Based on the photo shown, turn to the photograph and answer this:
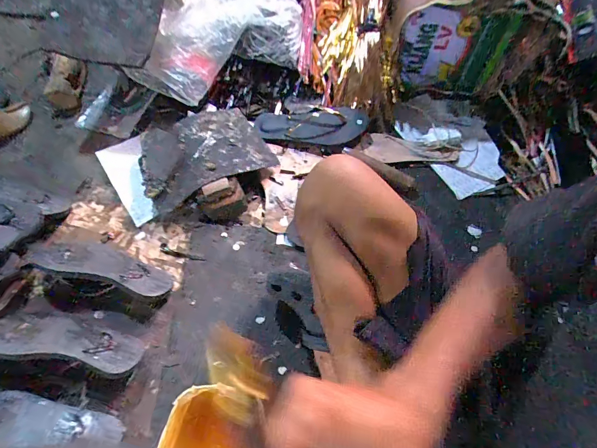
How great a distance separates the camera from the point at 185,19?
29.33 inches

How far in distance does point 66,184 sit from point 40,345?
352 mm

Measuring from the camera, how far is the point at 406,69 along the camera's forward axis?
2.565ft

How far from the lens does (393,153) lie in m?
0.727

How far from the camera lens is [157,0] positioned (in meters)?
0.738

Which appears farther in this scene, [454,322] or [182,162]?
[182,162]

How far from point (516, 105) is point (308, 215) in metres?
0.612

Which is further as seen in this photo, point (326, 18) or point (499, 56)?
point (326, 18)

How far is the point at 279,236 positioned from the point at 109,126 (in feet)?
1.705

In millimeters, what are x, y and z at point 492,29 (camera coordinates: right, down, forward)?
(403, -404, 693)

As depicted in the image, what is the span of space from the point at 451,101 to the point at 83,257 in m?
0.839

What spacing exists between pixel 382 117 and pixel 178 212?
481 mm

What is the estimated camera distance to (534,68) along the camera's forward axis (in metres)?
0.741

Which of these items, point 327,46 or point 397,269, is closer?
point 397,269

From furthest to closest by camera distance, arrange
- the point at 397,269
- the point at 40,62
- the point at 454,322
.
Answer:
1. the point at 40,62
2. the point at 397,269
3. the point at 454,322

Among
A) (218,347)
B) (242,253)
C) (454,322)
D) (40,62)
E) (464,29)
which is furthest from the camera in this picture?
(40,62)

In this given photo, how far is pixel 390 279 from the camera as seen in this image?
0.428 meters

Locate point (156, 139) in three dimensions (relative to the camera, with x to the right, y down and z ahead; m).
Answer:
(-0.295, -0.177, 0.693)

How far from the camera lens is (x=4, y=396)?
483 mm

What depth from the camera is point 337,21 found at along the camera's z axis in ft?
2.772

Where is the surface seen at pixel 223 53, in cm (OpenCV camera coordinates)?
(-16.4, -37.3, 73.0)

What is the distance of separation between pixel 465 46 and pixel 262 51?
1.529ft

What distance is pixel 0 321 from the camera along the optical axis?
0.513m
